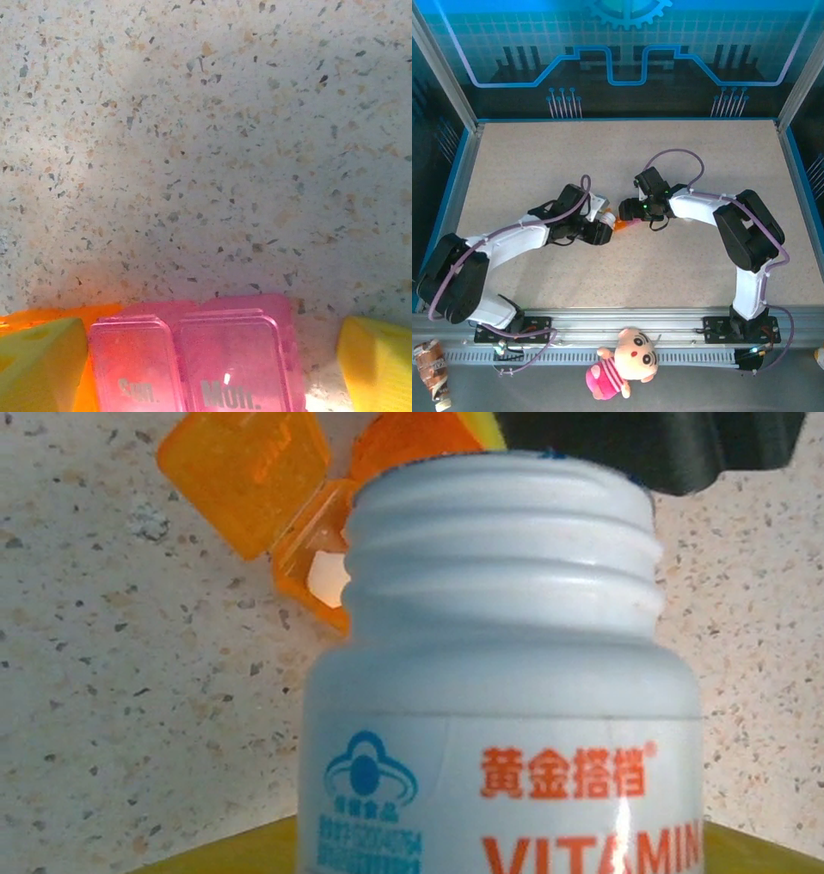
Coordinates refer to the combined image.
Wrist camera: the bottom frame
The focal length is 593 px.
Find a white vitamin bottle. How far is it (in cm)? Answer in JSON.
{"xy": [500, 716], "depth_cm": 5.1}
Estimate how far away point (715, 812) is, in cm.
18.5
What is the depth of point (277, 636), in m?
0.142
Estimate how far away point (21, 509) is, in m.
0.125
